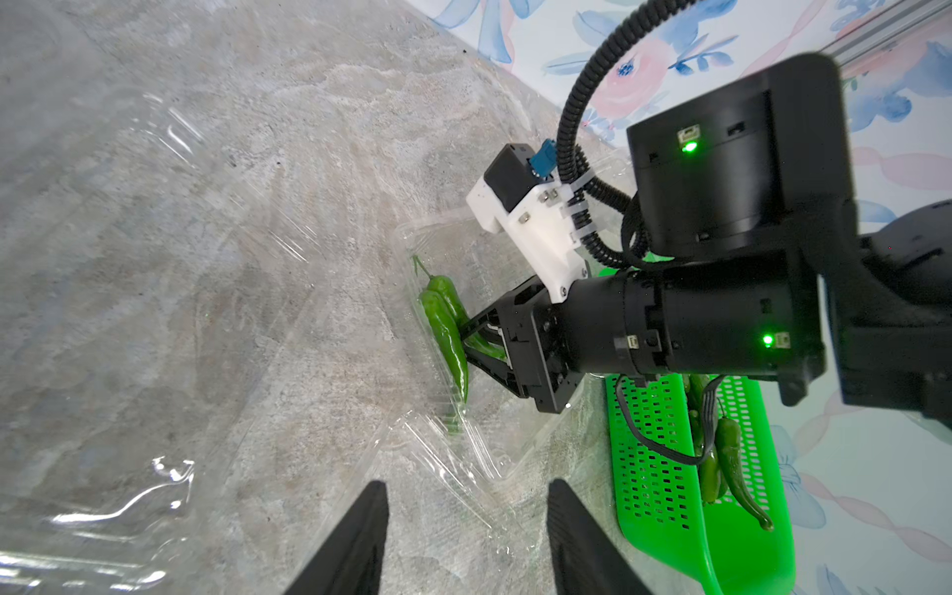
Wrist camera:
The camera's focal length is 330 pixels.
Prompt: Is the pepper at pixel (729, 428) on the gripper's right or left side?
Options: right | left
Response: right

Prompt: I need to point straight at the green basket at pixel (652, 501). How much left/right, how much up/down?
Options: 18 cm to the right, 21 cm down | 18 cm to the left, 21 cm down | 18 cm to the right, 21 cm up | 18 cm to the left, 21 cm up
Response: 18 cm to the right, 21 cm down

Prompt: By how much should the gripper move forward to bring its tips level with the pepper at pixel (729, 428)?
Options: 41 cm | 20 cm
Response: 20 cm

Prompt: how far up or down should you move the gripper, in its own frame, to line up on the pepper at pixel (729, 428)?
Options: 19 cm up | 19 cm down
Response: 19 cm down

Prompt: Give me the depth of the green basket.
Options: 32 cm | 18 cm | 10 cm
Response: 32 cm

